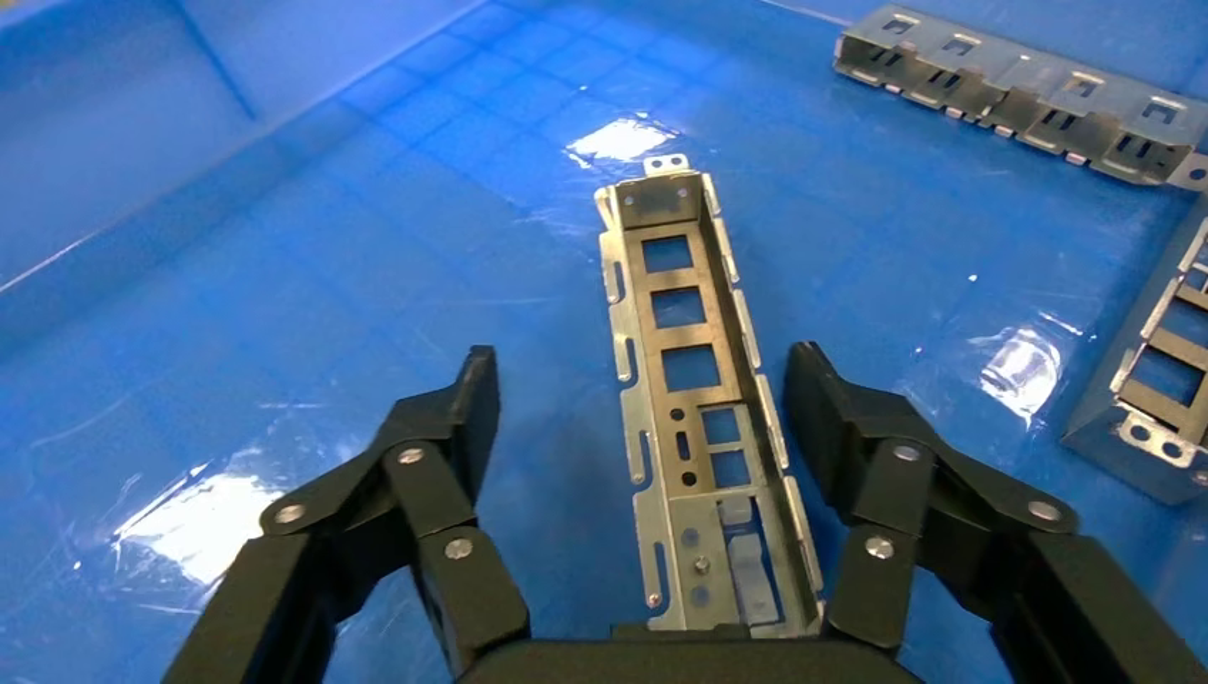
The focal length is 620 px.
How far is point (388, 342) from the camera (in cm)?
19.1
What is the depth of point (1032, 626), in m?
0.09
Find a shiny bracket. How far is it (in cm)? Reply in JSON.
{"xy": [731, 573], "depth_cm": 13.7}
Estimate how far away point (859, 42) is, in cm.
23.1
